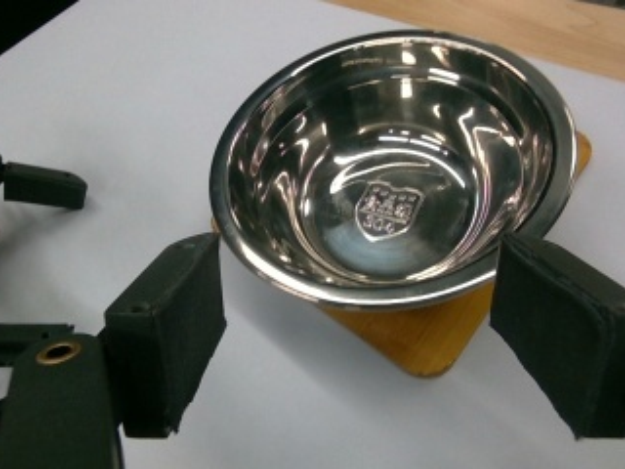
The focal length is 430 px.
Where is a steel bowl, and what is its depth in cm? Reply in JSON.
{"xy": [397, 163], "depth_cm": 21.1}
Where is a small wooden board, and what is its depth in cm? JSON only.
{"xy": [422, 339], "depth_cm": 16.8}
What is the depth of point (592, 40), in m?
0.270
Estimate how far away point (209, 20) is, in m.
0.341
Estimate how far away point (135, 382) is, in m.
0.069
